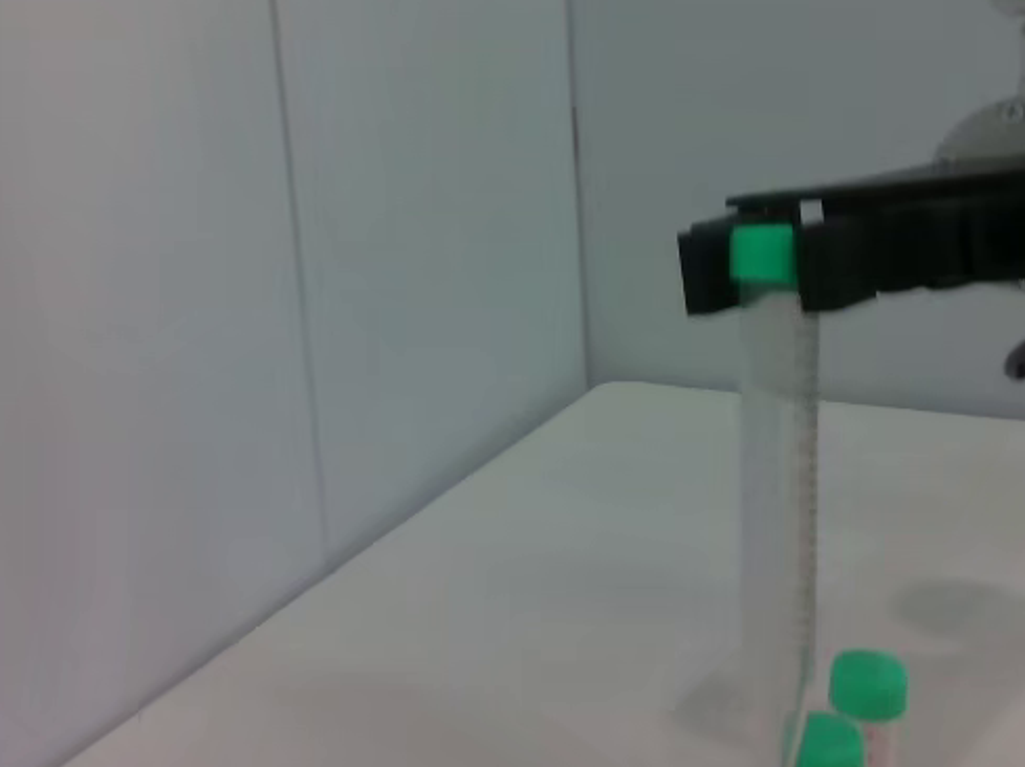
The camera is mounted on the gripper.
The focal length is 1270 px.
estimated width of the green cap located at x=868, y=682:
2 cm
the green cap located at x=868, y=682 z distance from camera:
35 cm
